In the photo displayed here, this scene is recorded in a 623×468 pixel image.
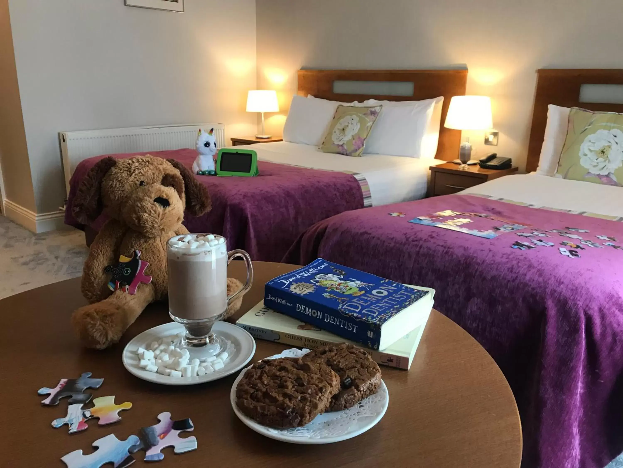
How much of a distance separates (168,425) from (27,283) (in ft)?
8.00

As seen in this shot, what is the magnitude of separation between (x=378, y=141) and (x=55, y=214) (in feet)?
7.99

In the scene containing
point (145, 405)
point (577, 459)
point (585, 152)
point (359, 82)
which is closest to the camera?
point (145, 405)

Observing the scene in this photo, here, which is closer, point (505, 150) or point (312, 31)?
point (505, 150)

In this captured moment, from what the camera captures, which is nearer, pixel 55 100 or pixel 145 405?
pixel 145 405

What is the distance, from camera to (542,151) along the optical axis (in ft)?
9.33

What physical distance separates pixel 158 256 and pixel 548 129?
2.51m

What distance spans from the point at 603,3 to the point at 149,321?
295 centimetres

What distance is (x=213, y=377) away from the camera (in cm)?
80

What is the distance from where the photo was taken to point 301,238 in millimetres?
2088

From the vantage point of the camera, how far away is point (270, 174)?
284cm

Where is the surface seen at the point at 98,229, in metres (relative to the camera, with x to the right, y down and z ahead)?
(-1.13, -0.02, 2.67)

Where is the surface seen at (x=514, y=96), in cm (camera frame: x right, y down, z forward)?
(128, -86, 317)

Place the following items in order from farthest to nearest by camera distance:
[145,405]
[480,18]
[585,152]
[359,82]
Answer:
[359,82] > [480,18] > [585,152] > [145,405]

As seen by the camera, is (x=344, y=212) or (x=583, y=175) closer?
(x=344, y=212)

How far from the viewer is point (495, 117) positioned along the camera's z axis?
3295 millimetres

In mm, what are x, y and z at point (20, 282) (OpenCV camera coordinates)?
(-1594, 268, 2764)

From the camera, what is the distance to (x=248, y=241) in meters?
2.28

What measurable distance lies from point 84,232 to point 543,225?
123 inches

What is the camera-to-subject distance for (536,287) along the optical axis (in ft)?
4.43

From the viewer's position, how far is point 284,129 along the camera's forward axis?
13.7ft

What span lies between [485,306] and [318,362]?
0.81 metres

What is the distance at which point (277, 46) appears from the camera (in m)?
4.57
